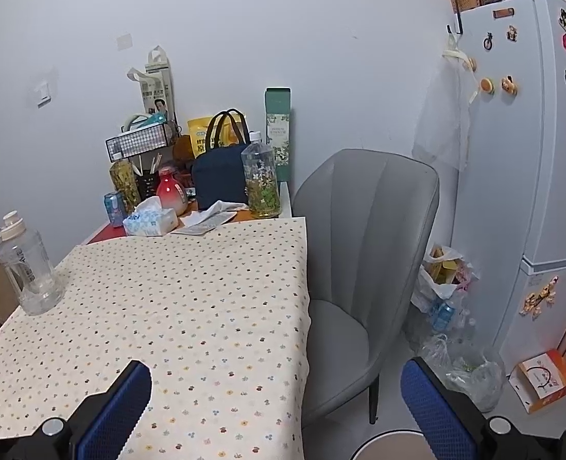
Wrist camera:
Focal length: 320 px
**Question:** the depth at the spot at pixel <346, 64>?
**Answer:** Close to 107.9 centimeters.

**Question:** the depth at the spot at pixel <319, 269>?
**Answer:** Close to 97.4 centimeters.

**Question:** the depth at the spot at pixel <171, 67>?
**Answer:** Close to 108.2 centimeters.

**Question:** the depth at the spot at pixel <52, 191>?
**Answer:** Close to 127.4 centimeters.

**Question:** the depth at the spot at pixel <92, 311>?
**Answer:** Close to 53.4 centimeters.

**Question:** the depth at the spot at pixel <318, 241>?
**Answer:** Close to 95.7 centimeters.

